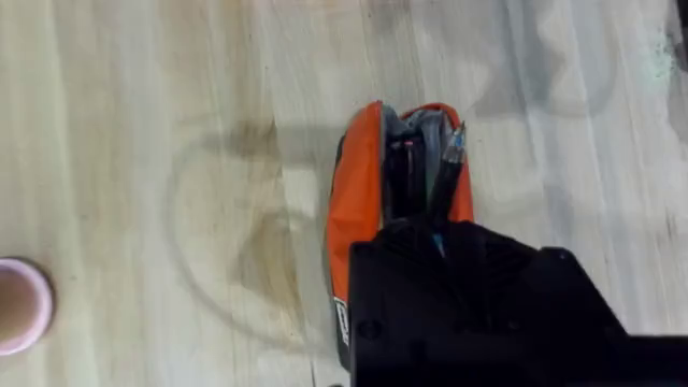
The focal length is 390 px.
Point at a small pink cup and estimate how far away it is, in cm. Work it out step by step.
Pixel: (16, 306)
Edges: (28, 259), (28, 347)
Size in the image = 347 − 259 = 88 px
True size ≈ 7.3 cm
Distance = focal length × true size ÷ size in the image = 390 × 7.3 ÷ 88 = 32.4 cm
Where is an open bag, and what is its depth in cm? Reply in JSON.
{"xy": [360, 219], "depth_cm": 26.5}
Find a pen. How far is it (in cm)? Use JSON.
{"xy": [448, 170], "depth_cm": 19.0}
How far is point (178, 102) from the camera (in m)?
0.35
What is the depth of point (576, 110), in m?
0.35
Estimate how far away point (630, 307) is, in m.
0.35
